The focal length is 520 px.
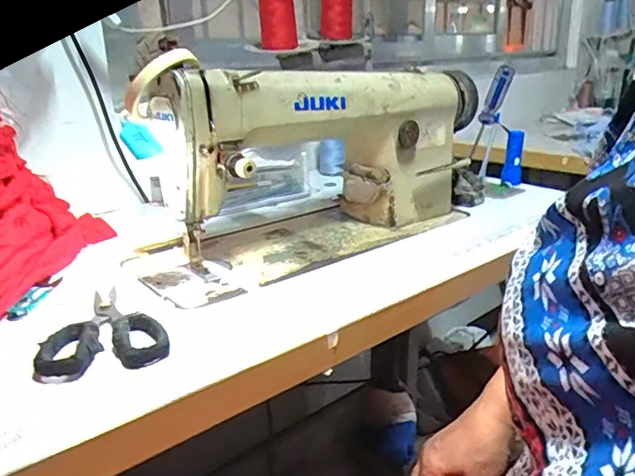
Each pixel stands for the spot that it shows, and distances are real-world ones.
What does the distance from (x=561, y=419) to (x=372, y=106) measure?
18.99 inches

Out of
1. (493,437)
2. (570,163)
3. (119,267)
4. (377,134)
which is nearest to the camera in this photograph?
(493,437)

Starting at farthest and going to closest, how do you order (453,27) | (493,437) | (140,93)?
(453,27) > (140,93) > (493,437)

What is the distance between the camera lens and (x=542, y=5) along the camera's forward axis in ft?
5.465

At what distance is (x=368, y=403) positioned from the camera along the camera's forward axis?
1.139m

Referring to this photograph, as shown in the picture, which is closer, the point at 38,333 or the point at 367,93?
the point at 38,333

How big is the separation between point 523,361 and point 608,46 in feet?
5.715

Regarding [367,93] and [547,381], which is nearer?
[547,381]

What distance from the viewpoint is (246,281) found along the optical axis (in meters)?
0.565

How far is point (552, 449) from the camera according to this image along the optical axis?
9.62 inches

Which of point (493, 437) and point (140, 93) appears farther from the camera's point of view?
point (140, 93)

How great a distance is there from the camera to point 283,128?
22.55 inches

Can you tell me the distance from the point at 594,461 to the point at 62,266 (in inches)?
22.13

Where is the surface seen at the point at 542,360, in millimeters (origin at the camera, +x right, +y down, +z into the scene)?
(109, 59, 252)

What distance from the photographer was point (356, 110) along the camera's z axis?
635 millimetres

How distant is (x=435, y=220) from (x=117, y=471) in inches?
21.59

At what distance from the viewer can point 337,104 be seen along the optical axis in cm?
61.4

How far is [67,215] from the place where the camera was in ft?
2.125

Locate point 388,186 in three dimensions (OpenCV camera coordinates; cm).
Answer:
(9.7, -6.9, 70.6)

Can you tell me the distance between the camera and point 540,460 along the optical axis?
251mm

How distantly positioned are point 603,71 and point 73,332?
1.766 m

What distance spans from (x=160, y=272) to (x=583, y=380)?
46.5 cm

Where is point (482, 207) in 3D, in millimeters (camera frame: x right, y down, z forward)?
(260, -49, 822)
